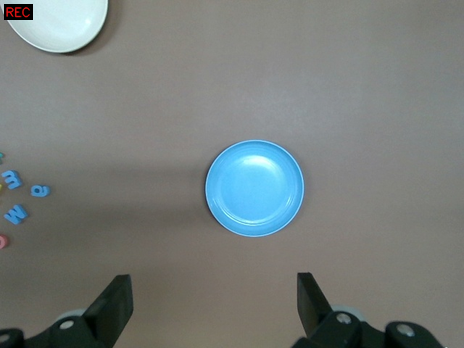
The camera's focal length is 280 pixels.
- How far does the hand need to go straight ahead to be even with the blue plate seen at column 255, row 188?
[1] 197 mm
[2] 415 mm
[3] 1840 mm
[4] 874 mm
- [2]
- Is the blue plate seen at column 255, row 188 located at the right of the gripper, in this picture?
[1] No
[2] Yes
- [2]
